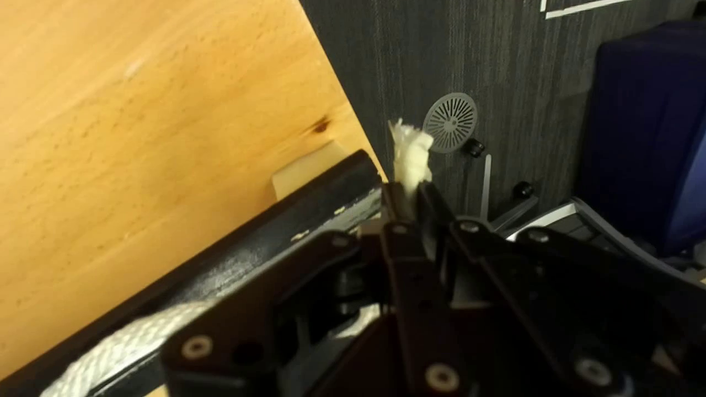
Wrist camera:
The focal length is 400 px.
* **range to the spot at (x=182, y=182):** 0.27 m.
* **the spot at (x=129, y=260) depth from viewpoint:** 0.28 m.
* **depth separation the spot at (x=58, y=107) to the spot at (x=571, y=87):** 1.32 m.
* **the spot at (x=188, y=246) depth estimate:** 0.29 m.
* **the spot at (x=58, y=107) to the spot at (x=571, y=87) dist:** 1.69 m.
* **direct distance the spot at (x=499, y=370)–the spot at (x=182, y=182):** 0.24 m.
